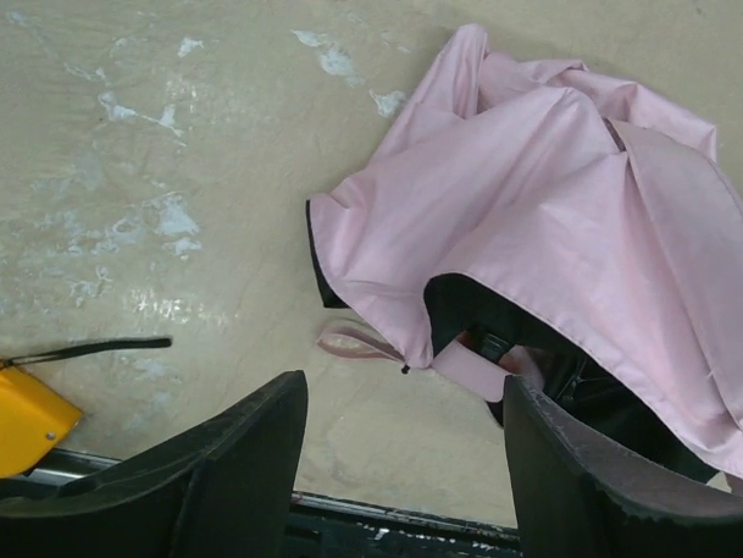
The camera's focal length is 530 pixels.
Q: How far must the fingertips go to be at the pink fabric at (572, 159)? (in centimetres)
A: The gap is 12.1 cm.
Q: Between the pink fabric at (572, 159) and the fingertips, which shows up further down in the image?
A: In the image, the fingertips appear further down.
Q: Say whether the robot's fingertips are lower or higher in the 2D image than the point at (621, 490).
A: In the 2D image, the robot's fingertips appear higher than the point at (621, 490).
